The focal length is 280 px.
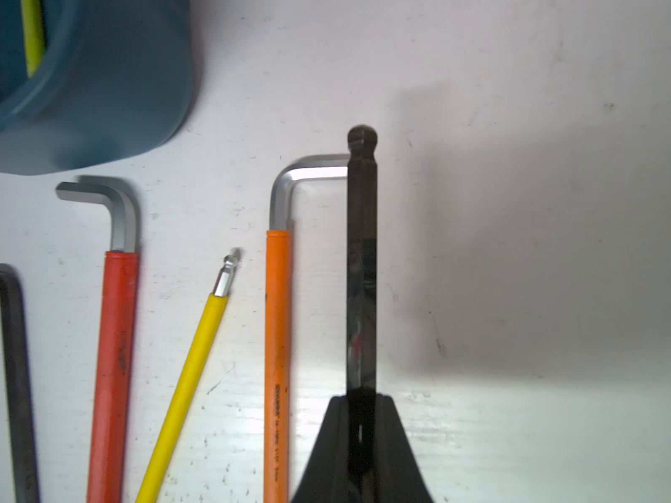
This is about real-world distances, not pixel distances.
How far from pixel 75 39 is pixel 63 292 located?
0.477ft

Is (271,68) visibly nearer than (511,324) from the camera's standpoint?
No

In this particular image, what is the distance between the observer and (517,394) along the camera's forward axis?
0.399 ft

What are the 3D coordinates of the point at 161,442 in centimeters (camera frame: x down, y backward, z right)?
(9.5, -15.8, -9.2)

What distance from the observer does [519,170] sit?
123 millimetres

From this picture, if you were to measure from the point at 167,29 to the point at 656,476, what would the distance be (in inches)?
10.89

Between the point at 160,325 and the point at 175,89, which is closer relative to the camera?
the point at 175,89

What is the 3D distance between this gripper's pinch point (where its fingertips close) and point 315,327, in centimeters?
5.4

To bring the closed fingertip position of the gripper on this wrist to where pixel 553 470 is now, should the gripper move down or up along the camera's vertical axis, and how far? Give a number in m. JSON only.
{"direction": "down", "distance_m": 0.040}

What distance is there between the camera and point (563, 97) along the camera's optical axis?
0.389 feet

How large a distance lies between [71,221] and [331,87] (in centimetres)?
17.2

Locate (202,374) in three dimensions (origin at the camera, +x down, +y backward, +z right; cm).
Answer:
(6.2, -15.9, -7.1)

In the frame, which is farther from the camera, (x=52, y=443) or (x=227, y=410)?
(x=52, y=443)

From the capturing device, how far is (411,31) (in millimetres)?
135

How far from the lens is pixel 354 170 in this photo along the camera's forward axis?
0.279 feet

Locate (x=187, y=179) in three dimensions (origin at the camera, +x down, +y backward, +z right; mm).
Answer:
(-37, -162, -81)

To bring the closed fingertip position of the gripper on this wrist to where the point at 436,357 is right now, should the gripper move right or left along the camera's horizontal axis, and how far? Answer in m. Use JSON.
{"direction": "right", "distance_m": 0.040}

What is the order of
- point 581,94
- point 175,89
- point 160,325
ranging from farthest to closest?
1. point 160,325
2. point 175,89
3. point 581,94

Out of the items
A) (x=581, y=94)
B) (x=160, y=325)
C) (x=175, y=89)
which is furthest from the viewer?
(x=160, y=325)

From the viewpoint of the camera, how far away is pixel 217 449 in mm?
157

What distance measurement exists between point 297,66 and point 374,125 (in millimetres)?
51

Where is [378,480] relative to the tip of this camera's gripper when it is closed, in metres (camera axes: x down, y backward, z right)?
(-0.001, 0.031, 0.002)

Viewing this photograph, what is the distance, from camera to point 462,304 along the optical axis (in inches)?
5.03

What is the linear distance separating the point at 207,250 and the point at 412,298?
11.1cm

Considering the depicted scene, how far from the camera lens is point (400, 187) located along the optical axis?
135 mm

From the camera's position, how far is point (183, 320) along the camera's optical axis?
0.162 metres
